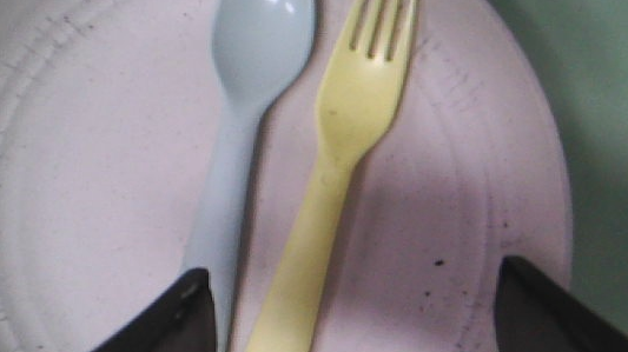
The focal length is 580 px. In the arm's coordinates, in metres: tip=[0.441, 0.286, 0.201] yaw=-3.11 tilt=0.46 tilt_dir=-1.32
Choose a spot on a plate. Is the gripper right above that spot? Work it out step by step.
Plate: at (100, 94)
Spot straight below the gripper: (388, 267)
Offset right in the image ~ -0.091 m
Offset up in the image ~ 0.057 m
Image right, in the arm's axes = (cos(yaw), sin(yaw)) = (cos(-3.11), sin(-3.11)) = (-1.000, -0.032)
Image up, in the arm's axes = (-sin(yaw), cos(yaw)) = (0.032, -1.000)
Move = offset right * image right + offset up * image up = -0.091 * (-1.000, -0.032) + 0.057 * (0.032, -1.000) = (0.093, -0.054) m
Goal = tip + move = (0.441, 0.286) + (0.093, -0.054) = (0.534, 0.232) m
Distance to move = sqrt(0.093**2 + (-0.054)**2) = 0.108 m
Lined up (within 0.02 m)? 0.108 >= 0.02, so no
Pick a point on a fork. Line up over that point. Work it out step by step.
Fork: at (359, 94)
Spot straight below the gripper: (388, 267)
Offset right in the image ~ -0.006 m
Offset up in the image ~ 0.054 m
Image right, in the arm's axes = (cos(yaw), sin(yaw)) = (cos(-3.11), sin(-3.11)) = (-1.000, -0.032)
Image up, in the arm's axes = (-sin(yaw), cos(yaw)) = (0.032, -1.000)
Move = offset right * image right + offset up * image up = -0.006 * (-1.000, -0.032) + 0.054 * (0.032, -1.000) = (0.008, -0.054) m
Goal = tip + move = (0.441, 0.286) + (0.008, -0.054) = (0.449, 0.232) m
Distance to move = sqrt(0.008**2 + (-0.054)**2) = 0.055 m
Lined up before the move (within 0.02 m)? 0.055 >= 0.02, so no
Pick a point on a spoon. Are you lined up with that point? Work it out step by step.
Spoon: at (263, 38)
Spot straight below the gripper: (388, 267)
Offset right in the image ~ -0.036 m
Offset up in the image ~ 0.072 m
Image right, in the arm's axes = (cos(yaw), sin(yaw)) = (cos(-3.11), sin(-3.11)) = (-1.000, -0.032)
Image up, in the arm's axes = (-sin(yaw), cos(yaw)) = (0.032, -1.000)
Move = offset right * image right + offset up * image up = -0.036 * (-1.000, -0.032) + 0.072 * (0.032, -1.000) = (0.038, -0.071) m
Goal = tip + move = (0.441, 0.286) + (0.038, -0.071) = (0.479, 0.215) m
Distance to move = sqrt(0.038**2 + (-0.071)**2) = 0.081 m
Lined up (within 0.02 m)? 0.081 >= 0.02, so no
